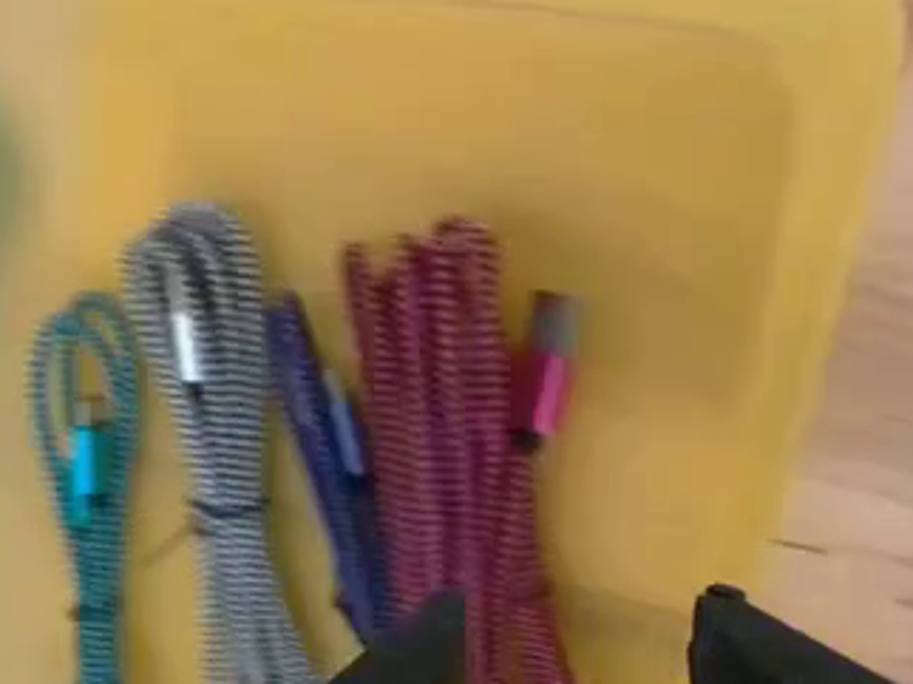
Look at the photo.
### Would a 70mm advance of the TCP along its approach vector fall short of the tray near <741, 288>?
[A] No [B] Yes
B

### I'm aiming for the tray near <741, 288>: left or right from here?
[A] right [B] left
A

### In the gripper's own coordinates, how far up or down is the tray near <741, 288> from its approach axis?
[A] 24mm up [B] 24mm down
A

